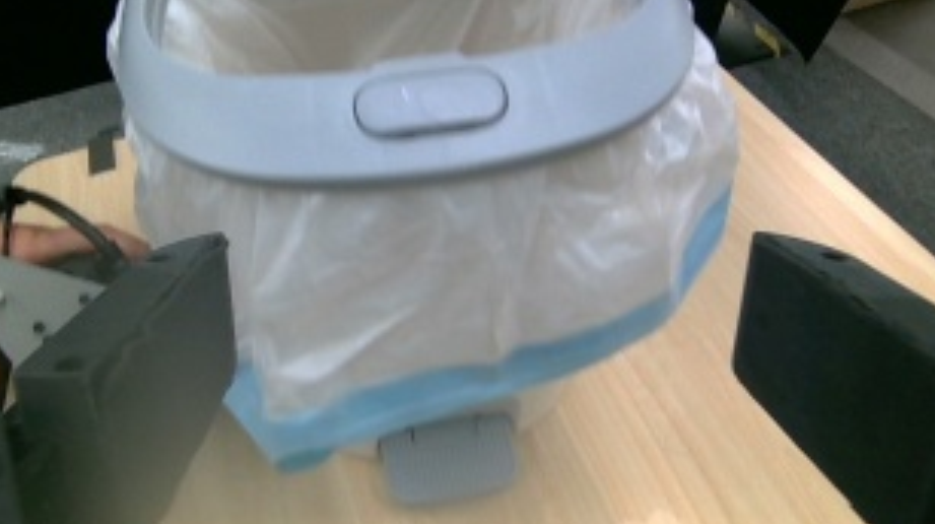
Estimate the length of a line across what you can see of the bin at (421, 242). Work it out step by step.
Real span ≈ 18.5 cm
Opposite edges: (137, 184), (721, 74)
Span in pixels = √((721 - 137)² + (184 - 74)²) = 594 px
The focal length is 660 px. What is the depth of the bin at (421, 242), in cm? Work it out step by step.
Distance = focal length × real span / span in pixels = 660 × 18.5 / 594 = 20.6 cm
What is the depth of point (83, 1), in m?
1.365
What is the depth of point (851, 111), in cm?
153.0
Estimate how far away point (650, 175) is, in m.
0.195
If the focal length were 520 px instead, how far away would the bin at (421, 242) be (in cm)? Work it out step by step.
Distance = focal length × real span / span in pixels = 520 × 18.5 / 594 = 16.2 cm
